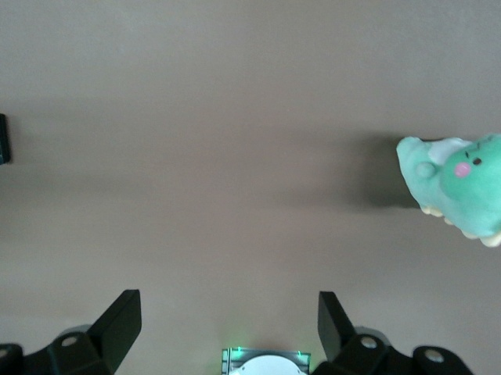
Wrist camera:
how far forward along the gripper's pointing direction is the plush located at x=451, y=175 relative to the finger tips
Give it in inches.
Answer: 8.1 inches.
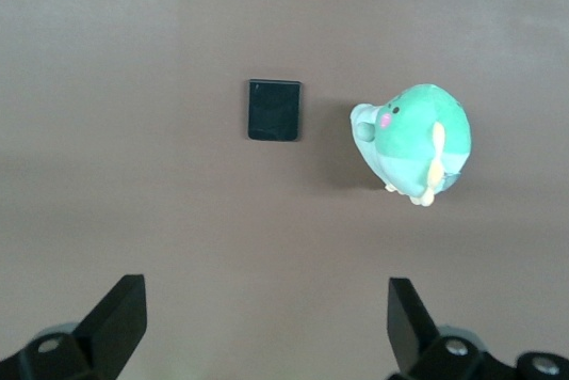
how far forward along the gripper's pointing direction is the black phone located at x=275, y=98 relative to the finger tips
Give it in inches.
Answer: 17.2 inches.
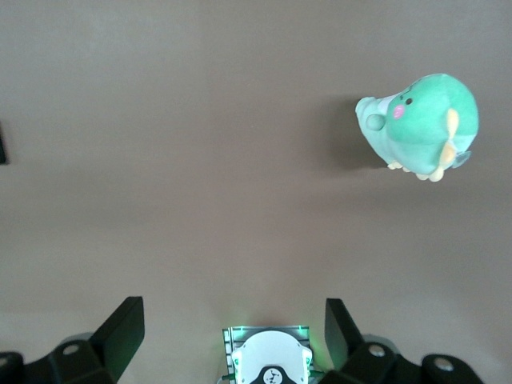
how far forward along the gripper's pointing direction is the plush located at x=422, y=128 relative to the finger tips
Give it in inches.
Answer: 8.5 inches.
